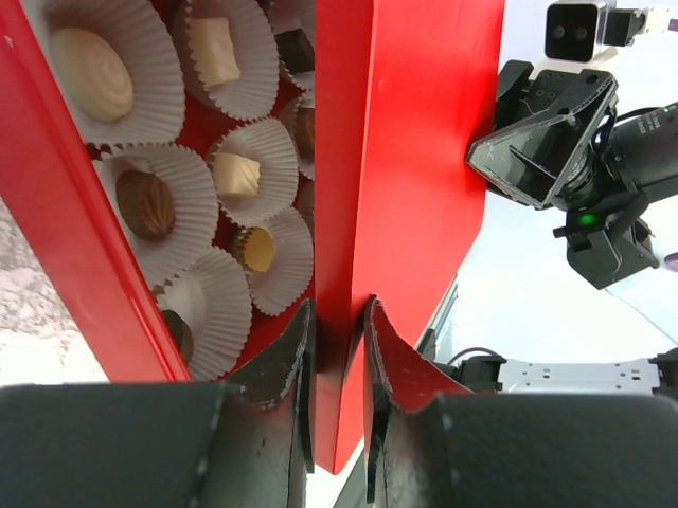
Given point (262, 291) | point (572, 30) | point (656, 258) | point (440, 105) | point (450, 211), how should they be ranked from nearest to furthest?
point (440, 105) → point (450, 211) → point (262, 291) → point (572, 30) → point (656, 258)

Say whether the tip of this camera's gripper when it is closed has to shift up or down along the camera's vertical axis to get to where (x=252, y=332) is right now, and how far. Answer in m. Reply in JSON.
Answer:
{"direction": "down", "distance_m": 0.030}

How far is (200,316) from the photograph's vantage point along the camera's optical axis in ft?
0.820

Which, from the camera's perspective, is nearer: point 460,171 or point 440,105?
point 440,105

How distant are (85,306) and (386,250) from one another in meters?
0.132

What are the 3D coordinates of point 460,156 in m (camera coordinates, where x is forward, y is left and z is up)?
(0.249, -0.069, 0.060)

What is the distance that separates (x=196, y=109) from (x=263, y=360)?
191 millimetres

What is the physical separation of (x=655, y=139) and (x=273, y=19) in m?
0.301

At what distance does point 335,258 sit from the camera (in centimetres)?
11.8

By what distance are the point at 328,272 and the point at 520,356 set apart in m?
0.961

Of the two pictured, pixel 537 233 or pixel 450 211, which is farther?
pixel 537 233

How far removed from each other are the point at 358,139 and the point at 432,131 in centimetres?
9.3

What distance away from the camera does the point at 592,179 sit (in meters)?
0.348

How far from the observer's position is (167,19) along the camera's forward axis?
8.42 inches

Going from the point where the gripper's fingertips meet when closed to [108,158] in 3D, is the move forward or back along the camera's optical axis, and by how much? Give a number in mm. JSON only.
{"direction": "forward", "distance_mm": 20}

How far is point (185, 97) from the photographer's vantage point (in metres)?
0.230

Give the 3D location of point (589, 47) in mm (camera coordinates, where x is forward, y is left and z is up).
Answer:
(306, -183, 156)

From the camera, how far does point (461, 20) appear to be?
187 millimetres

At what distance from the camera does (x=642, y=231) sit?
391 mm

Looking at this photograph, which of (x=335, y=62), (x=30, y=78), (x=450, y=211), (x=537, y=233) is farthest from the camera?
(x=537, y=233)

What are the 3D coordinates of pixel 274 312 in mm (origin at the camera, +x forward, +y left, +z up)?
(276, 47, -38)

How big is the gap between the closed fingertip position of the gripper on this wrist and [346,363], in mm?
21

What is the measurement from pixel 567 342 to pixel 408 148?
0.898m

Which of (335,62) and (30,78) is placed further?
(30,78)

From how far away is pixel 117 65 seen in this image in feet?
0.592

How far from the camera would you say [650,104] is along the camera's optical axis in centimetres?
63.4

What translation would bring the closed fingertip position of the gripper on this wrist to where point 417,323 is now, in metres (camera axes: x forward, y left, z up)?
(0.080, -0.042, -0.019)
